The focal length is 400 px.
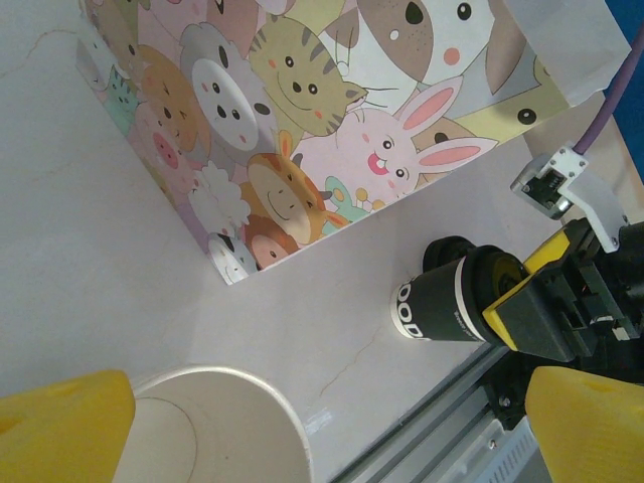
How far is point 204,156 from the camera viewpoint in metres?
0.242

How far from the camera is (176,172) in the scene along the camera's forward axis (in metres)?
0.279

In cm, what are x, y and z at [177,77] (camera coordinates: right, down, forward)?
(-8.0, -9.0, 21.6)

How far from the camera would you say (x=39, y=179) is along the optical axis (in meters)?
0.265

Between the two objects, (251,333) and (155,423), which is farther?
(251,333)

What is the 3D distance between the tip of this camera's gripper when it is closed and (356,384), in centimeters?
29.0

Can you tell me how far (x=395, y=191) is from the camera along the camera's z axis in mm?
167

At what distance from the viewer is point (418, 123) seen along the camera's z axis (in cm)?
14.3

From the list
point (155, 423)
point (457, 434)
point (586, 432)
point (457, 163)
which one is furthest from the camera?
point (457, 434)

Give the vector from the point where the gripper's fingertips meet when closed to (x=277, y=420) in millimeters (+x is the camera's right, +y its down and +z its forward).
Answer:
(-20, 40, 71)

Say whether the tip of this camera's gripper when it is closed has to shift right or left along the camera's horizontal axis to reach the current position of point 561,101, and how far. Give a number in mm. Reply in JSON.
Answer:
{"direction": "right", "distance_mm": 66}

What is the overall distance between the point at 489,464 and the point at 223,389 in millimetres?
391

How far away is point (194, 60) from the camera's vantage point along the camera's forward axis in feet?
0.653

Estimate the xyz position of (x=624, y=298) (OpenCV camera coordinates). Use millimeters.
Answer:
(190, 36, 246)

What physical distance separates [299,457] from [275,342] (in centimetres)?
17.5

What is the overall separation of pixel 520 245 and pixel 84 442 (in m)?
0.633

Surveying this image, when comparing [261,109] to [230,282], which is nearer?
[261,109]

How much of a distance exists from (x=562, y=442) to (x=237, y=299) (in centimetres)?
26.9

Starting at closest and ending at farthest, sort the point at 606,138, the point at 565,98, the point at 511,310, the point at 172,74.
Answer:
the point at 565,98, the point at 172,74, the point at 511,310, the point at 606,138

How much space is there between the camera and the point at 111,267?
0.276 meters

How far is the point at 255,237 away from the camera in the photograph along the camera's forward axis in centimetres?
25.5

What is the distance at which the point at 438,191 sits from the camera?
0.517 meters

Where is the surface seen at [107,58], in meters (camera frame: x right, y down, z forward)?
(-0.144, -0.121, 0.261)

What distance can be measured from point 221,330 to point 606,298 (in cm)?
26.4

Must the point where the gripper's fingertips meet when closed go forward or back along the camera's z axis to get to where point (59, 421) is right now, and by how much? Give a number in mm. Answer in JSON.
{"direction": "back", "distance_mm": 23}

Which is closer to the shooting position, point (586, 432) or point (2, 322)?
point (586, 432)

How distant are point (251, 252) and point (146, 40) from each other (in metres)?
0.138
